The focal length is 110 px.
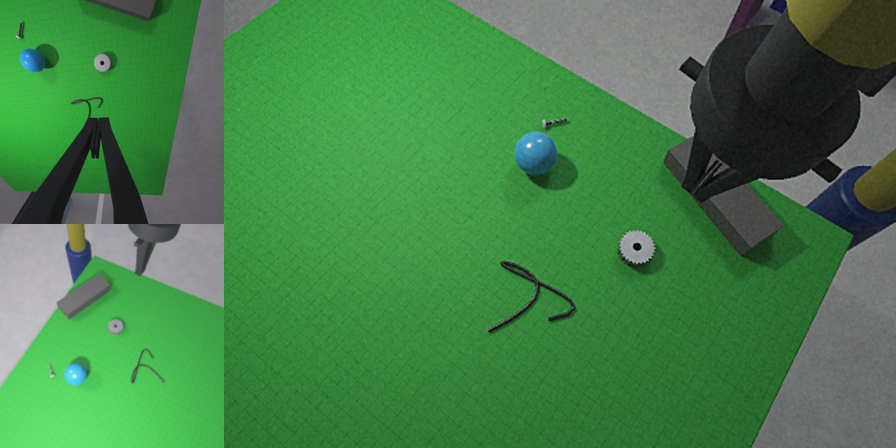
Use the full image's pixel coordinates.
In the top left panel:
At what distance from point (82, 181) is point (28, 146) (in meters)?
0.33

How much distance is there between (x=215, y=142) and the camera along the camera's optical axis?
4.638ft

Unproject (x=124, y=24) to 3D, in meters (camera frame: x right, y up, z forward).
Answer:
(0.030, 0.207, 0.269)

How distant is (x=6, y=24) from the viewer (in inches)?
11.17

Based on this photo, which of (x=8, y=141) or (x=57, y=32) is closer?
(x=57, y=32)

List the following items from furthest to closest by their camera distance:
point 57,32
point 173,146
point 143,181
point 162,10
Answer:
point 173,146 > point 143,181 > point 57,32 > point 162,10

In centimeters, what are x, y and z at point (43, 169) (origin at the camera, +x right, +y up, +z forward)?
(-36.1, -30.3, 58.9)

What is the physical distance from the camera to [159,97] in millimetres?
353

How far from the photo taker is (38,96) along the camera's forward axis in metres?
0.38

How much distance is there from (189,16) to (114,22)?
16.5 centimetres

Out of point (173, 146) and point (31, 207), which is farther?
point (173, 146)

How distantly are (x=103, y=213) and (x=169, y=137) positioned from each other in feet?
5.14

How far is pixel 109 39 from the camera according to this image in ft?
0.94

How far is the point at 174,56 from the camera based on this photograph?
29.5cm

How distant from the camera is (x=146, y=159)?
49.4 cm

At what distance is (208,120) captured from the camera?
1271 millimetres

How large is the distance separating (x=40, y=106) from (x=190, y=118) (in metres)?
1.43
